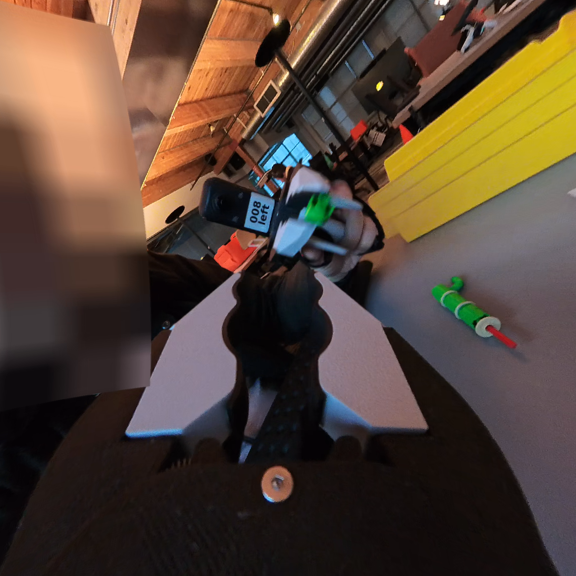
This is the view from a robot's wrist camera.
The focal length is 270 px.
How far does the yellow bin at (504, 140) lie from the point of view of this shot?
A: 32.7 centimeters
B: 15.8 centimeters
-> A: 32.7 centimeters
How far off is the spot at pixel (572, 362) from whoever took this picture?
A: 16.6 centimeters
B: 27.9 centimeters
C: 47.1 centimeters
-> A: 16.6 centimeters
How far away does the spot at pixel (375, 307) sit from the point where this was shot?
A: 4.9 centimeters
B: 19.0 centimeters
C: 9.7 centimeters
D: 37.2 centimeters
-> D: 37.2 centimeters
What's the range from the camera to the spot at pixel (431, 73)?
A: 210.5 centimeters
B: 106.3 centimeters
C: 53.7 centimeters
-> A: 210.5 centimeters
Looking at this photo, would you say the spot at pixel (369, 381) is nearer to the camera than the spot at pixel (458, 317)?
A: Yes
B: No
-> A: Yes
